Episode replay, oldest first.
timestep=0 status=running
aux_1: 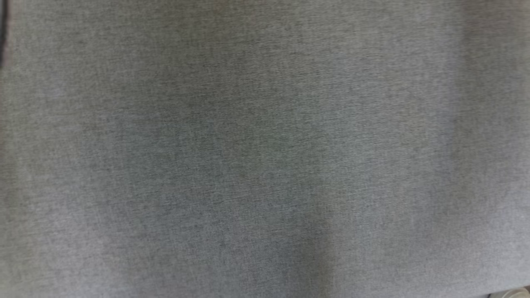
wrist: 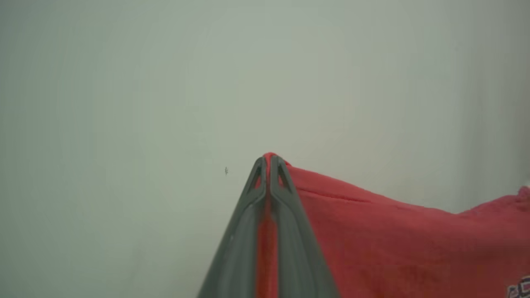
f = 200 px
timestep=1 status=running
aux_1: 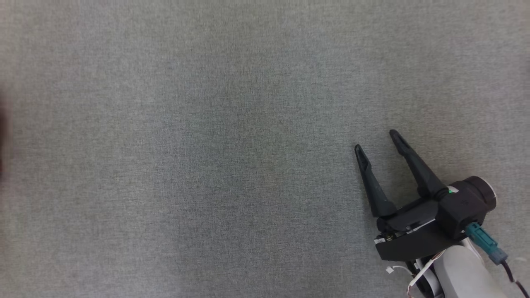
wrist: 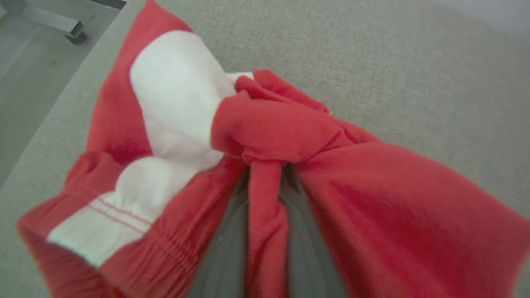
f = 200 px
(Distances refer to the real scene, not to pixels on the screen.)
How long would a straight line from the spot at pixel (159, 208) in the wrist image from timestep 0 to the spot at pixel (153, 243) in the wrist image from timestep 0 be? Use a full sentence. Measured point to point, the spot at pixel (159, 208) in the wrist image from timestep 0 and the spot at pixel (153, 243) in the wrist image from timestep 0 are 3.8 cm apart.
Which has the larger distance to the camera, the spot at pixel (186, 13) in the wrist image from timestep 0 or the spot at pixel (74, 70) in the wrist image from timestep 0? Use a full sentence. Between the spot at pixel (186, 13) in the wrist image from timestep 0 and the spot at pixel (74, 70) in the wrist image from timestep 0, the more distant from the lens is the spot at pixel (186, 13) in the wrist image from timestep 0.
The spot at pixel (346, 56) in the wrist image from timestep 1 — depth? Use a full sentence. Relative to the camera, the spot at pixel (346, 56) in the wrist image from timestep 1 sits at a depth of 12.7 cm.
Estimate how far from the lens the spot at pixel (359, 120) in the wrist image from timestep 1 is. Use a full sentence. Relative to the camera, the spot at pixel (359, 120) in the wrist image from timestep 1 sits at a depth of 11.4 cm.
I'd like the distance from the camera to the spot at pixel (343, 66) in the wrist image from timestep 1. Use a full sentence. The camera is separated from the spot at pixel (343, 66) in the wrist image from timestep 1 by 12.5 cm.
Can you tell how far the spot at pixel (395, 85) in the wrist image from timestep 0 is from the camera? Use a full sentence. Seen from the camera, the spot at pixel (395, 85) in the wrist image from timestep 0 lies at a depth of 57.0 cm.
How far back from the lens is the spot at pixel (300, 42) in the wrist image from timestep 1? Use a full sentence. The range from the camera to the spot at pixel (300, 42) in the wrist image from timestep 1 is 13.2 cm.
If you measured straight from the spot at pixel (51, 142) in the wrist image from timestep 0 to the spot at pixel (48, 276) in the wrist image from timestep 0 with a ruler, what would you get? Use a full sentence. The distance separating the spot at pixel (51, 142) in the wrist image from timestep 0 and the spot at pixel (48, 276) in the wrist image from timestep 0 is roughly 13.2 cm.
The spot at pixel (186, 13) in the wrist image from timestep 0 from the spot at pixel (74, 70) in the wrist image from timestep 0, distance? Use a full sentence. In the real scene, the spot at pixel (186, 13) in the wrist image from timestep 0 and the spot at pixel (74, 70) in the wrist image from timestep 0 are separated by 13.7 cm, point to point.
